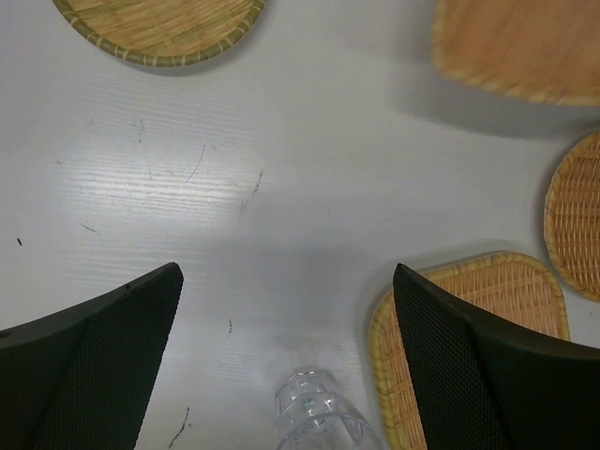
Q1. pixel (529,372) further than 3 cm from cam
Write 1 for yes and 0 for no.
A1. 1

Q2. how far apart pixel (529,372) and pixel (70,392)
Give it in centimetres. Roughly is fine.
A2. Roughly 9 cm.

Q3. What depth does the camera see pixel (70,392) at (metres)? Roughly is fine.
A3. Roughly 0.08 m.

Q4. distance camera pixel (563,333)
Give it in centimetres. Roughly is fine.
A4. Roughly 35 cm.

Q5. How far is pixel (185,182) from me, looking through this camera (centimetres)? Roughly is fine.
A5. Roughly 32 cm.

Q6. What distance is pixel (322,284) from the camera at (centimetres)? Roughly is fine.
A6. Roughly 34 cm.

